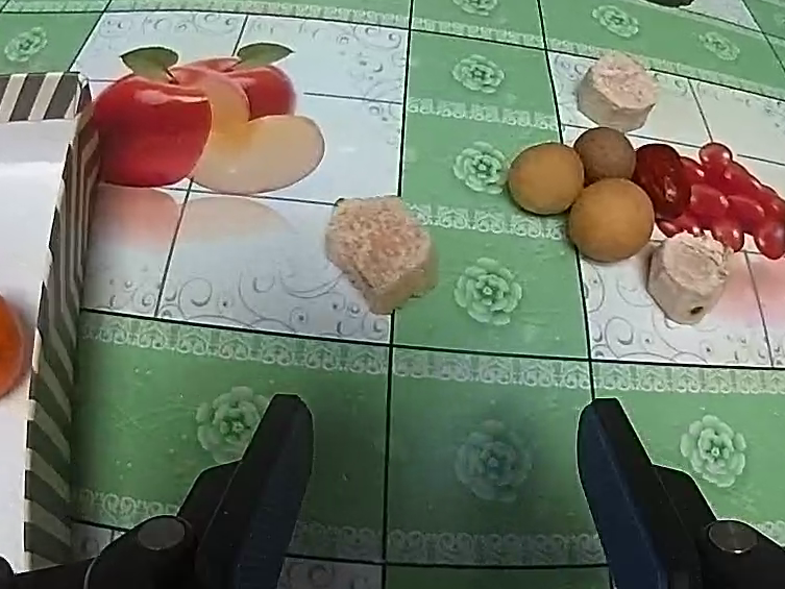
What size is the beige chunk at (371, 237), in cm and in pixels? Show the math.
Physical size ≈ 3.4 cm
Opposite edges: (341, 199), (417, 294)
Apparent size = √((417 - 341)² + (294 - 199)²) = 122 px
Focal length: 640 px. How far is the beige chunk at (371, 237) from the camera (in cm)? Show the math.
Depth = focal length × physical size / apparent size = 640 × 3.4 / 122 = 17.8 cm
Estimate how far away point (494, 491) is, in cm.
15.8
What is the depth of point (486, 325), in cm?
18.4
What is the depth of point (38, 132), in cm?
17.3
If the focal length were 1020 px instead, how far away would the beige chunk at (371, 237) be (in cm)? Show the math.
Depth = focal length × physical size / apparent size = 1020 × 3.4 / 122 = 28.4 cm
